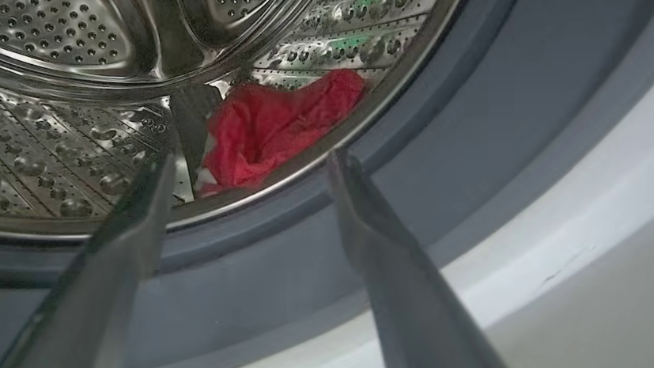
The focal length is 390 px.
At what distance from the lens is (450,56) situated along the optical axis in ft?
0.744

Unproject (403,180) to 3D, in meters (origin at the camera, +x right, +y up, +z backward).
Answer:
(0.041, 0.002, -0.229)

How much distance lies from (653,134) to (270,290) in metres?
0.189

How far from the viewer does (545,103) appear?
0.182 meters

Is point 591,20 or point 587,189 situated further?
point 587,189

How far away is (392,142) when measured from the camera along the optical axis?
242 mm

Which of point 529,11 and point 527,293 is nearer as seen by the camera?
point 529,11

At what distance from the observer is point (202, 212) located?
0.240 meters

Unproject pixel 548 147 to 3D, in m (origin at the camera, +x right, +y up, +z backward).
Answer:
(0.092, 0.016, -0.180)

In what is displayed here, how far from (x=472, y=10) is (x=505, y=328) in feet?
0.633

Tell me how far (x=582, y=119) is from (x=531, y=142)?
2.2 centimetres

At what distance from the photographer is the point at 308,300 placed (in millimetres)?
210

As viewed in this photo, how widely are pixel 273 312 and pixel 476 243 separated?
105 millimetres

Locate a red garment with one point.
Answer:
[277,123]

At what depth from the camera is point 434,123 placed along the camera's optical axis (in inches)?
8.98

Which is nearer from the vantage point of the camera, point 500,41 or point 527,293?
point 500,41

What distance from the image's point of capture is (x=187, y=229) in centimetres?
24.2

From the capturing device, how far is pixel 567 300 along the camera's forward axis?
263mm
